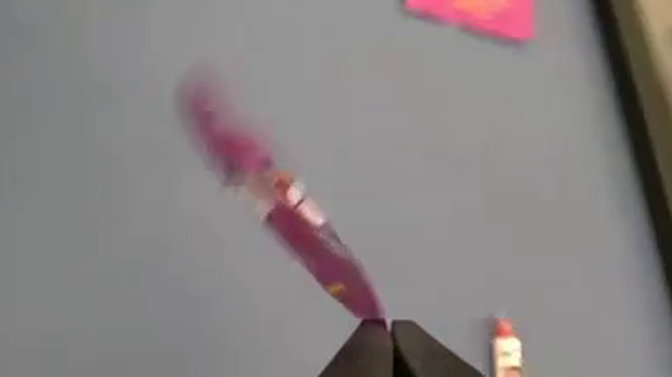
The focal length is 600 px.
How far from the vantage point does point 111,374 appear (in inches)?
9.61

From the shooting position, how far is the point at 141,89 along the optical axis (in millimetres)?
290

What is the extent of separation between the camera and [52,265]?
0.251 metres

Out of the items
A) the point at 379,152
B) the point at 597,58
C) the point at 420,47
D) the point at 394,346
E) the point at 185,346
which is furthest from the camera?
the point at 597,58

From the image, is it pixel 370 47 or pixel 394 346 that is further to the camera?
pixel 370 47

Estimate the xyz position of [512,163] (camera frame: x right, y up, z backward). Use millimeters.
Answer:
(103, 14, -352)

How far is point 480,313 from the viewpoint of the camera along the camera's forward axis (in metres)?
0.313

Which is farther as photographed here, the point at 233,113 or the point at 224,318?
the point at 233,113

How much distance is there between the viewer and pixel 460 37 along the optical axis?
36.8 centimetres

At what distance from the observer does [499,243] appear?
1.086 feet

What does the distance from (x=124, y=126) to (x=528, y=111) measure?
0.233 meters

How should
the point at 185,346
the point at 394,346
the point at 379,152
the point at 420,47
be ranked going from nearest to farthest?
the point at 394,346 → the point at 185,346 → the point at 379,152 → the point at 420,47

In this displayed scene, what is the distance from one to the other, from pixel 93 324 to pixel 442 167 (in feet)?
0.641

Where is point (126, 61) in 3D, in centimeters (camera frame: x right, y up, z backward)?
(-10.0, 6.0, -29.2)

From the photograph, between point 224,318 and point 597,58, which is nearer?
point 224,318

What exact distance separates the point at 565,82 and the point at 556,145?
0.047 metres

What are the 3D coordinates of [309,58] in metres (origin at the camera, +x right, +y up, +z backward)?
(-0.014, 0.069, -0.327)

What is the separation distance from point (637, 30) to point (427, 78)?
160 mm

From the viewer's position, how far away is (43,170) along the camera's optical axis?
10.34 inches

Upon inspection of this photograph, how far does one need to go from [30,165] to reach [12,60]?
0.167ft

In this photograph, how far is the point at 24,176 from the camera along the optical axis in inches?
10.21

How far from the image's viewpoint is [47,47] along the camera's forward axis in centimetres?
28.1

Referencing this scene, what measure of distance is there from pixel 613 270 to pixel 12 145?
0.328m
